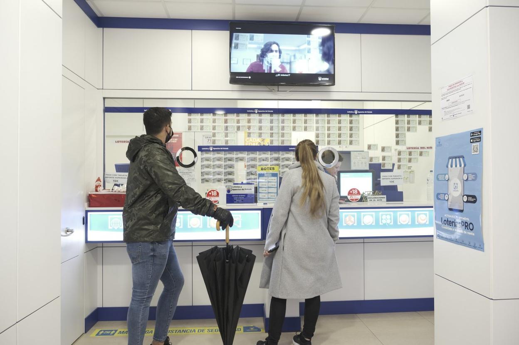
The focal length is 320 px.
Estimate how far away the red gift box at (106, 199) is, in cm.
309.2
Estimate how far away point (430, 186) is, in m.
3.650
